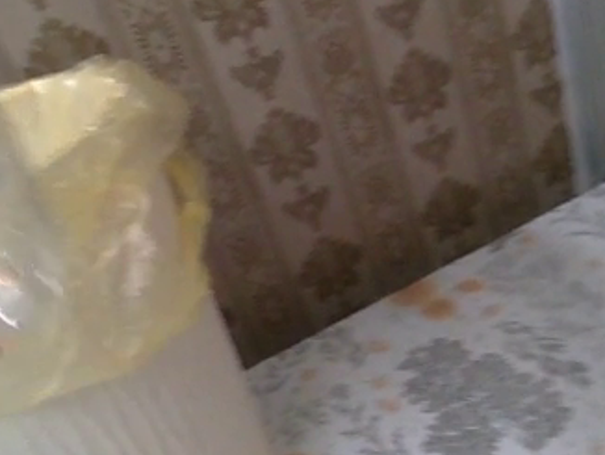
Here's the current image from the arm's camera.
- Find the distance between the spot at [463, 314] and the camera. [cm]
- 62.2cm
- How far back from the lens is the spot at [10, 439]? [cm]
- 34.3cm
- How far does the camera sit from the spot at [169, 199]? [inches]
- 14.7in
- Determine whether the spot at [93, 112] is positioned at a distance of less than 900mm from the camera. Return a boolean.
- true
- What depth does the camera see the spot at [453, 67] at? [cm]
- 69.5cm
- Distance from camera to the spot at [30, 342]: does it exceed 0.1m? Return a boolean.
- true
